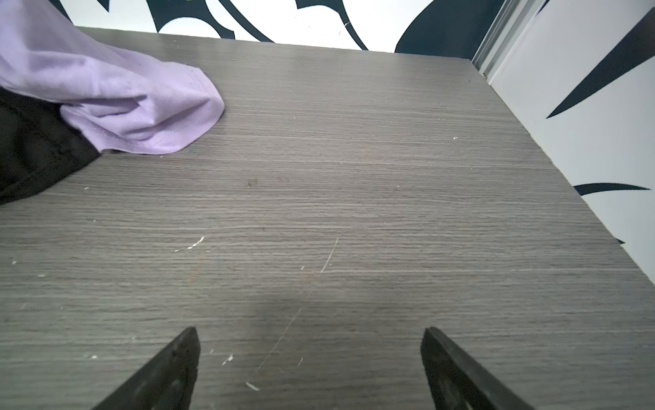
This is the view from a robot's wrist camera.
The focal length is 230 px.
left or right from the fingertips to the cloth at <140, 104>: left
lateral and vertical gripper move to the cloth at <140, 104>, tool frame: left by 126 millimeters / up by 75 millimeters
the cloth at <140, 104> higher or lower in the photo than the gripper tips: higher
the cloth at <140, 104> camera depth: 171 millimeters
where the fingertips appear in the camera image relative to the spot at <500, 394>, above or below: above
